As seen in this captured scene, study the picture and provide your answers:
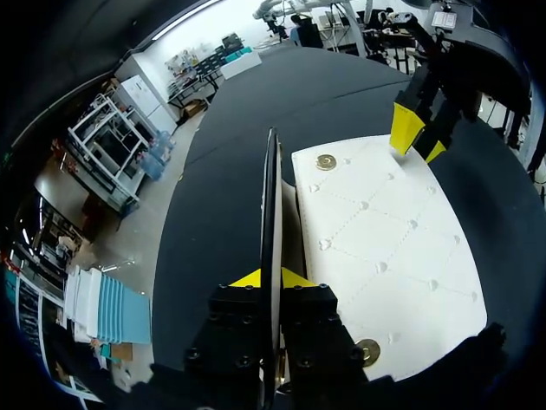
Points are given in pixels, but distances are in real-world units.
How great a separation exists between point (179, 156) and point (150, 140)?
3.703 ft

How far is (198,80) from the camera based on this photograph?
372.0 cm

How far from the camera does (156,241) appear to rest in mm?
1696

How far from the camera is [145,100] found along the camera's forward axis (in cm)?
313.9

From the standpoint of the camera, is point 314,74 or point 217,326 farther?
point 314,74

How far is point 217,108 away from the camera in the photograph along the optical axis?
0.66 meters

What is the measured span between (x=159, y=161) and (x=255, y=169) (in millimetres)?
3204

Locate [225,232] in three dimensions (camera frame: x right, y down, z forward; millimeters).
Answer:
(-66, 39, 250)

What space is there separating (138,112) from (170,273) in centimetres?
449.1

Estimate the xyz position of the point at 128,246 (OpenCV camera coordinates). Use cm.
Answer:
(-203.6, 58.9, 195.1)

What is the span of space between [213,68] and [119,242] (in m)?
4.48

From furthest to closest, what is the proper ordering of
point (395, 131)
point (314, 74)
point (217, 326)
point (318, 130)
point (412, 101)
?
point (314, 74) > point (318, 130) > point (395, 131) > point (412, 101) > point (217, 326)

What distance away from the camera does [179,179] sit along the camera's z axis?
1.340 feet

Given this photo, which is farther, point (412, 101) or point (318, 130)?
point (318, 130)

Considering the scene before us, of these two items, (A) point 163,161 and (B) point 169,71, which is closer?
(A) point 163,161

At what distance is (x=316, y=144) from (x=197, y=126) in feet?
12.49

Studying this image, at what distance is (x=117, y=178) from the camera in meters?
2.16

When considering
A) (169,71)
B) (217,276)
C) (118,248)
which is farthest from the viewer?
(169,71)

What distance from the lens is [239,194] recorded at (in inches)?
11.15

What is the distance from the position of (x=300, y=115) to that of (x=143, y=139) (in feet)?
12.67

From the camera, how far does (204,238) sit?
26.1 cm

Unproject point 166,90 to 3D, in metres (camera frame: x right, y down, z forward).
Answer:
(-3.037, -3.273, 3.844)

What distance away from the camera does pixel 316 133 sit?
29.5 centimetres
